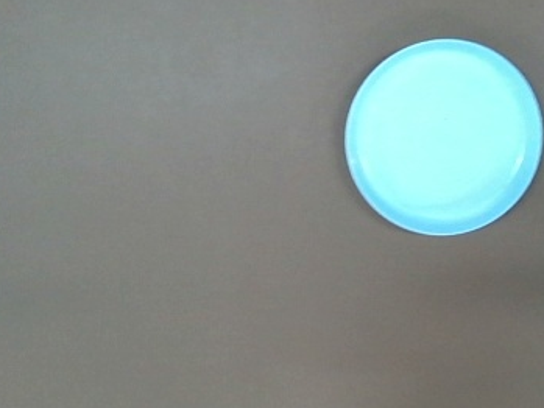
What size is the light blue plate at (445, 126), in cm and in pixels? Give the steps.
True size ≈ 18.8 cm
Opposite edges: (345, 137), (543, 137)
Apparent size = 543 − 345 = 198 px
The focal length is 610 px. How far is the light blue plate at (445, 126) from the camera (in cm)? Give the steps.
Distance from the camera = focal length × true size ÷ apparent size = 610 × 18.8 ÷ 198 = 57.9 cm
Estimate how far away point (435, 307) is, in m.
0.628
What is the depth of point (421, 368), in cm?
64.2
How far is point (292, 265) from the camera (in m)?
0.625
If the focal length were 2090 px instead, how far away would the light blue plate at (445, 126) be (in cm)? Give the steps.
Distance from the camera = focal length × true size ÷ apparent size = 2090 × 18.8 ÷ 198 = 198.4 cm
